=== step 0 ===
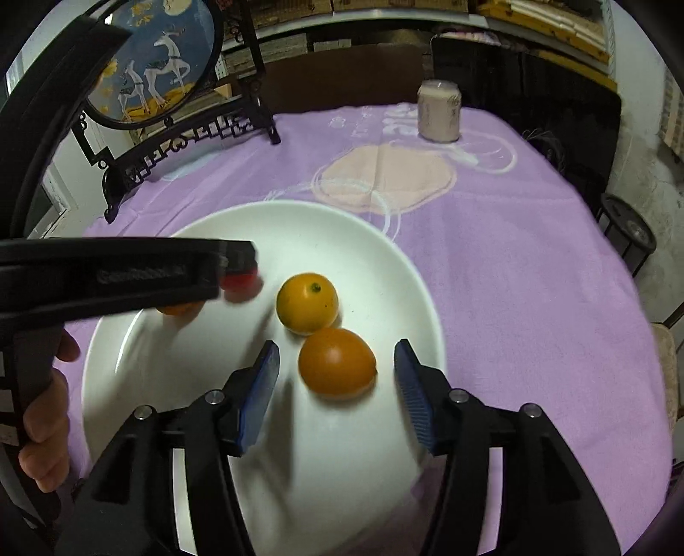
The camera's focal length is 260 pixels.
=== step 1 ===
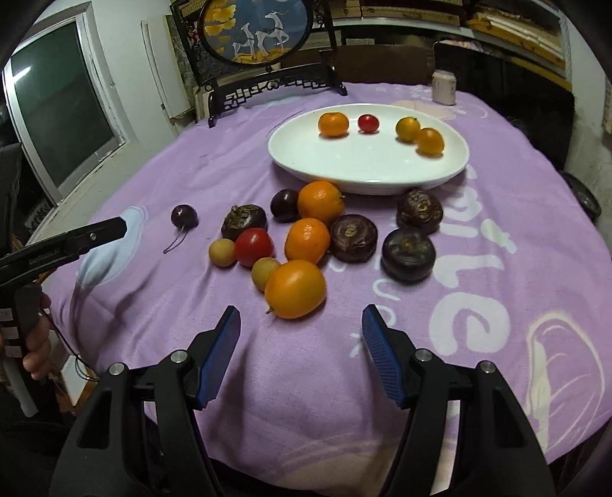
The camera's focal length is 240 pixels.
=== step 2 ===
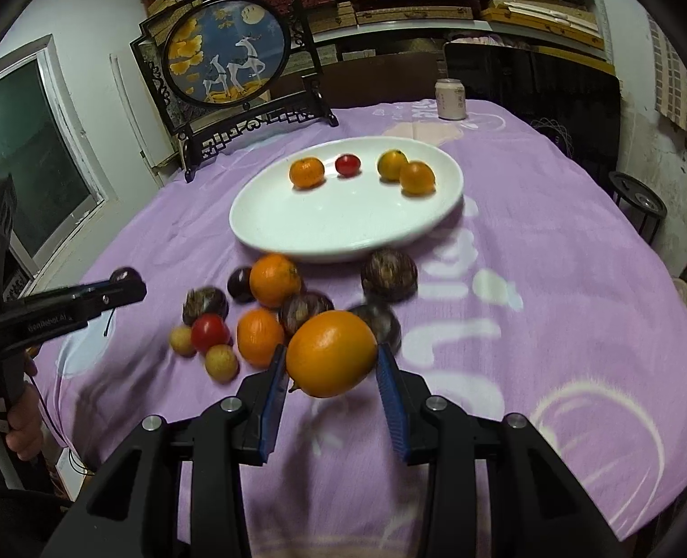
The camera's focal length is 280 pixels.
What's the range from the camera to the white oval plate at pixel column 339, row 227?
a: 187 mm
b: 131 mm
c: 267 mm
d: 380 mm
c
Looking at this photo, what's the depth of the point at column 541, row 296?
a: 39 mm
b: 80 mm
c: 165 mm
c
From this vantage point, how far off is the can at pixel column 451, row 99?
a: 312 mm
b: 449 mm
b
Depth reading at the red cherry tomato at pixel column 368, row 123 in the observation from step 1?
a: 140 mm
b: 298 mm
b
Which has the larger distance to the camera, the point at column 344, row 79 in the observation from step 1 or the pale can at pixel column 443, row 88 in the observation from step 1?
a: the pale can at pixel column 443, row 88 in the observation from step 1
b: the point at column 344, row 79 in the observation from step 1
b
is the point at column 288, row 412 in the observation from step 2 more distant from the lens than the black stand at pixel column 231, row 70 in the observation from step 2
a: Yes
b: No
b
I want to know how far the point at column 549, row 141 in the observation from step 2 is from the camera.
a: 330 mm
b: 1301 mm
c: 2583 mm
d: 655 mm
a
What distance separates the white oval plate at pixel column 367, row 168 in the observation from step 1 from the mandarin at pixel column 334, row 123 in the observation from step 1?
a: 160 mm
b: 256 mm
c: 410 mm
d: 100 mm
d
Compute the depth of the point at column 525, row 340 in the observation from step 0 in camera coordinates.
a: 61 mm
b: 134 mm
b
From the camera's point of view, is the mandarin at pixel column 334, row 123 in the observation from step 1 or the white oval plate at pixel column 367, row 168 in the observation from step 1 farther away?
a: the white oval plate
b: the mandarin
b
